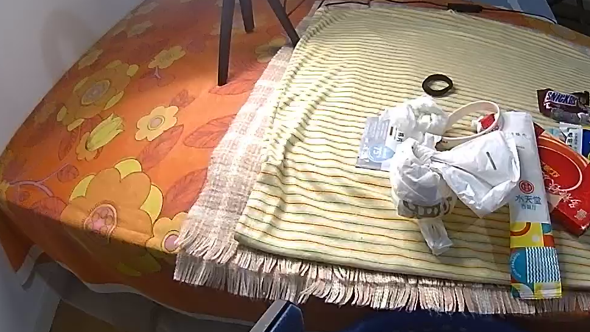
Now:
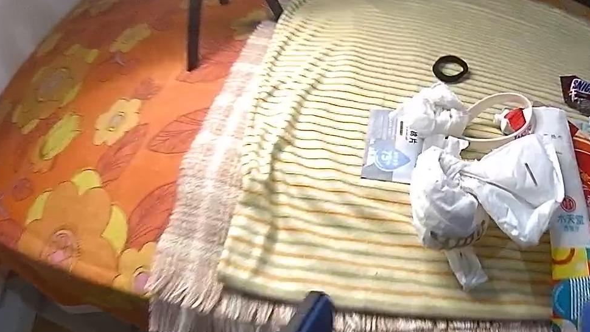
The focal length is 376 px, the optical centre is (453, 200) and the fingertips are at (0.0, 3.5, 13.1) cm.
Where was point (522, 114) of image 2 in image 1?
[493, 118]
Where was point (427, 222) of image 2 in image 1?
[400, 192]
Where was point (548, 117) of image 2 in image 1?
[515, 120]
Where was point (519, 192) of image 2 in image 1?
[480, 174]
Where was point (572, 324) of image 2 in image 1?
[528, 288]
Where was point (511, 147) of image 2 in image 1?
[477, 141]
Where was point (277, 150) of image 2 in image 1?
[289, 144]
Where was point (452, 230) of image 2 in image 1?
[419, 199]
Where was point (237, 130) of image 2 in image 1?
[259, 130]
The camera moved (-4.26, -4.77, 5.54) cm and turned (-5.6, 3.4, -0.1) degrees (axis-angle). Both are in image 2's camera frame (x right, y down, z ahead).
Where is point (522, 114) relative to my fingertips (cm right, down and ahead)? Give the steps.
Match in image 1: (493, 118)
Lens distortion: small
Corrected for the turn = (493, 118) rotated by (5.6, -3.4, 0.1) degrees = (471, 79)
Shift in x = 471 - 522 = -51 px
Pixels from centre = 471 - 453 = 18 px
Depth = (focal length * move right - pixels from centre * move ahead) / shift = (376 * (-4.26) - 18 * 5.54) / (-51) = (-1601.76 - 99.72) / (-51) = -1701.48 / (-51) = 33.4 cm
Right of the camera: about 6.3 cm
Down from the camera: about -7.8 cm
Offset = (right, down, depth) - fingertips = (6.3, -7.8, 33.4) - (0.0, 3.5, 13.1) = (6.3, -11.3, 20.3) cm
Between the fingers? no
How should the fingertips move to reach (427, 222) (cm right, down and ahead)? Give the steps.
Match in image 1: (400, 192)
Lens distortion: small
Corrected for the turn = (400, 192) rotated by (5.6, -3.4, 0.1) degrees = (377, 155)
Shift in y = 155 - 222 = -67 px
Pixels from centre = 155 - 200 = -45 px
Depth = (focal length * move down - pixels from centre * move ahead) / shift = (376 * (-4.77) - (-45) * 5.54) / (-67) = (-1793.52 - (-249.3)) / (-67) = -1544.22 / (-67) = 23.0 cm
Right of the camera = (x - centre x) * depth / focal length = (427 - 453) * 23.0 / 376 = -1.6 cm
Down from the camera = (y - centre y) * depth / focal length = (222 - 200) * 23.0 / 376 = 1.3 cm
Offset = (right, down, depth) - fingertips = (-1.6, 1.3, 23.0) - (0.0, 3.5, 13.1) = (-1.6, -2.2, 9.9) cm
Between the fingers? no
